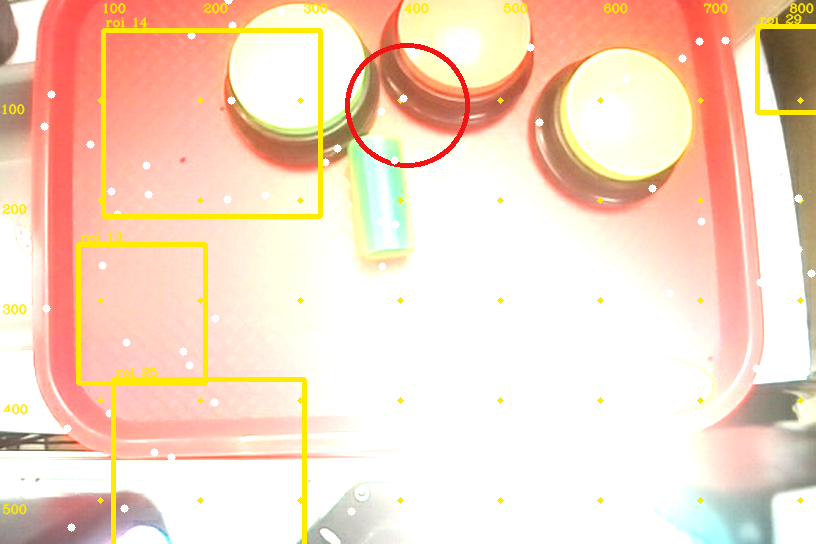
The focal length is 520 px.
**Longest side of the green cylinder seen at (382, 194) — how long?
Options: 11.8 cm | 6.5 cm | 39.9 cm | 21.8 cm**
6.5 cm

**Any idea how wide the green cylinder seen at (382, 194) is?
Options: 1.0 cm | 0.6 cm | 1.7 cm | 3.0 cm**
3.0 cm

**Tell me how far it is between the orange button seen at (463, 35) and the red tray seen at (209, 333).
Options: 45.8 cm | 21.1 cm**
21.1 cm

